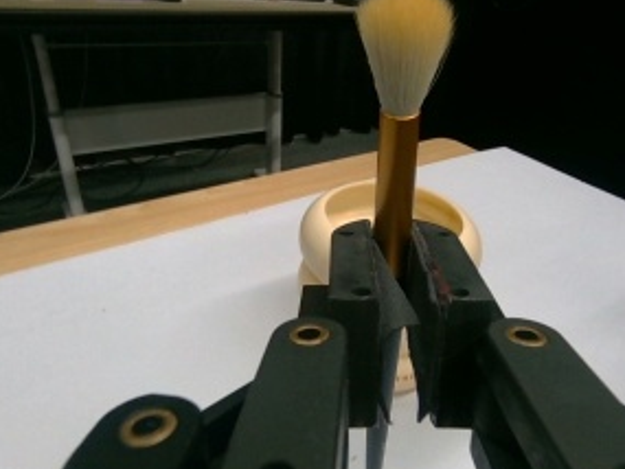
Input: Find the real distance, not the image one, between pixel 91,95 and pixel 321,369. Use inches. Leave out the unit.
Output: 66.0
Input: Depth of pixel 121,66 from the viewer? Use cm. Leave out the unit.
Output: 153.4
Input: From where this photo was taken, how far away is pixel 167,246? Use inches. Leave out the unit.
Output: 15.9
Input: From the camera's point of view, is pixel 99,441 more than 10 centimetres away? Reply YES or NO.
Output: NO.
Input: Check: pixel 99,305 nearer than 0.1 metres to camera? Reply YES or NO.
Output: NO.
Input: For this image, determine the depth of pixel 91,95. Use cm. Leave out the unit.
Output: 152.5
